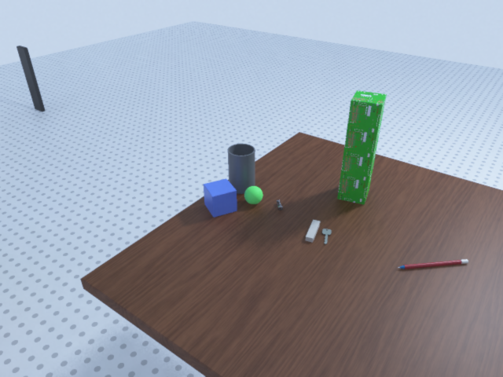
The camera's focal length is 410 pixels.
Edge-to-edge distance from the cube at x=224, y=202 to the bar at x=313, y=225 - 17.5cm
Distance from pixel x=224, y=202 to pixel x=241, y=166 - 10.5cm
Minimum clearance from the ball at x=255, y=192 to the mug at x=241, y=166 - 2.3cm
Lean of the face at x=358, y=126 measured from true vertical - 0 degrees
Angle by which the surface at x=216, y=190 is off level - 1 degree
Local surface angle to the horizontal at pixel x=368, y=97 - 0 degrees
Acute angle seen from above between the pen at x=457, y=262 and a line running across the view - 7 degrees
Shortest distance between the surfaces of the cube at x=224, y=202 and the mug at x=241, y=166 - 3.1cm
